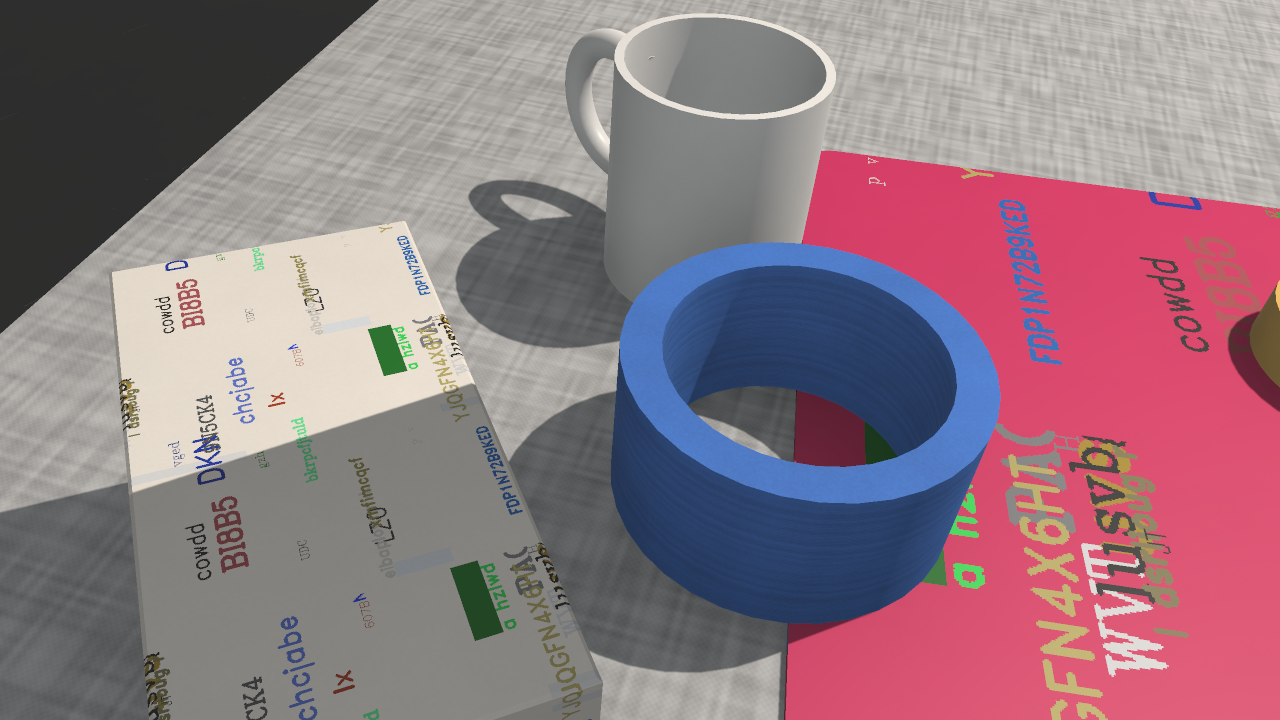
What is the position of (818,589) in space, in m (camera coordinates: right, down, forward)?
(0.044, 0.056, 0.259)

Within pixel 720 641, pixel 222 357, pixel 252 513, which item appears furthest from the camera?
pixel 720 641

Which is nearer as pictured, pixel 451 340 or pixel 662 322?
pixel 451 340

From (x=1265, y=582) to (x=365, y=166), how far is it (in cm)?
33.4

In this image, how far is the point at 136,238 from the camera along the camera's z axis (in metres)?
0.370

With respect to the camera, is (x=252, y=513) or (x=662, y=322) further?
(x=662, y=322)

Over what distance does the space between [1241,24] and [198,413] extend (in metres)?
0.579

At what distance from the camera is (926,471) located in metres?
0.245

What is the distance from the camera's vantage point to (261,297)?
0.240 metres

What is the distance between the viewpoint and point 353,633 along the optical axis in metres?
0.178

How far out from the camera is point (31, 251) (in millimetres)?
1305

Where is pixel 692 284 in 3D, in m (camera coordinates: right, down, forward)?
(0.014, -0.021, 0.290)

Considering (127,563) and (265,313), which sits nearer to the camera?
(265,313)

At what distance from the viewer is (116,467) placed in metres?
0.294

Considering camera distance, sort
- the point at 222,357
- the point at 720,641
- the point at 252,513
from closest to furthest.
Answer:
1. the point at 252,513
2. the point at 222,357
3. the point at 720,641

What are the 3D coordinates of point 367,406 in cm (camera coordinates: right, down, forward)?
(-5.6, 1.0, 21.7)

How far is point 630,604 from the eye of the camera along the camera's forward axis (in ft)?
0.894

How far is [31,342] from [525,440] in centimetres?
15.9

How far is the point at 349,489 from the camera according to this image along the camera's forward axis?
201mm

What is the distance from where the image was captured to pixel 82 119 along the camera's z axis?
1.532 metres

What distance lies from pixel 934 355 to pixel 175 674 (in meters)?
0.200

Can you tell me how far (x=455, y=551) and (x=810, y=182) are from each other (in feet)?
0.640

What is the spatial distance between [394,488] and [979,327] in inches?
9.09
